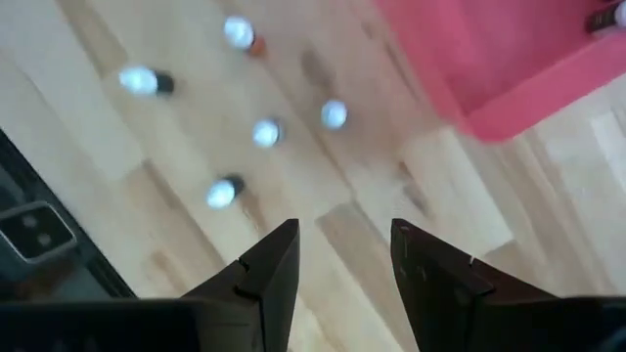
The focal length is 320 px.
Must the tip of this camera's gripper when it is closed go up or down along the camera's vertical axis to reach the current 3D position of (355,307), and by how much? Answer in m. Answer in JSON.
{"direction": "down", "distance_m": 0.095}

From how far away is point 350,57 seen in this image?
0.24 m

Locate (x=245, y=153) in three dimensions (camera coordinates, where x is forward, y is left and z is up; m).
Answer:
(0.259, 0.059, 0.020)

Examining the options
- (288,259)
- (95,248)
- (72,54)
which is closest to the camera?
(288,259)

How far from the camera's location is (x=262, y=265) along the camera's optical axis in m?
0.07

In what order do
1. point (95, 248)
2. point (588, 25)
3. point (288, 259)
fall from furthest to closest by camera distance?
point (95, 248) > point (588, 25) > point (288, 259)

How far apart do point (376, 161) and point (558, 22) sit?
0.16 m

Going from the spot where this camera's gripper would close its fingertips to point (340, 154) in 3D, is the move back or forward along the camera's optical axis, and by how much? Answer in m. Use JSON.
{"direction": "forward", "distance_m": 0.145}

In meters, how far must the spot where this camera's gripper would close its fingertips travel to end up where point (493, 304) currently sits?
0.06

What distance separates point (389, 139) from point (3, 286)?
310mm

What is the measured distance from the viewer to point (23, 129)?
0.27 m

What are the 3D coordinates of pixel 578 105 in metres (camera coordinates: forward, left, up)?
(0.235, -0.196, 0.054)

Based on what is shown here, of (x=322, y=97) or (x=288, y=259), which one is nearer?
(x=288, y=259)

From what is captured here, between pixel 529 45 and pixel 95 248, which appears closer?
pixel 529 45

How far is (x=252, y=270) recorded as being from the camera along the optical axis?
0.07 m

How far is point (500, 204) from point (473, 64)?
11.2cm

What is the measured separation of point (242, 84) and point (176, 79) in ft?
0.17

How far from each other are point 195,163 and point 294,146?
0.09 metres

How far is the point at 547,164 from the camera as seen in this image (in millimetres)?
245

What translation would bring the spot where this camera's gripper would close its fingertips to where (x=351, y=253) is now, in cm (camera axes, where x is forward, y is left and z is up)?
(16.0, -1.9, -4.6)

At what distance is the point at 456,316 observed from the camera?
65 mm

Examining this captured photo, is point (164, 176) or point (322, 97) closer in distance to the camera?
point (322, 97)

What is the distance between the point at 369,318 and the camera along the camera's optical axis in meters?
0.28

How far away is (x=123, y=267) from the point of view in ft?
0.94

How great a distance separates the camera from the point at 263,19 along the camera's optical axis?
23.9cm

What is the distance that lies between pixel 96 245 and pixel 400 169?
0.907 feet

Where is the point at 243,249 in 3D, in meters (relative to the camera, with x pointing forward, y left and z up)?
(0.275, 0.064, -0.062)
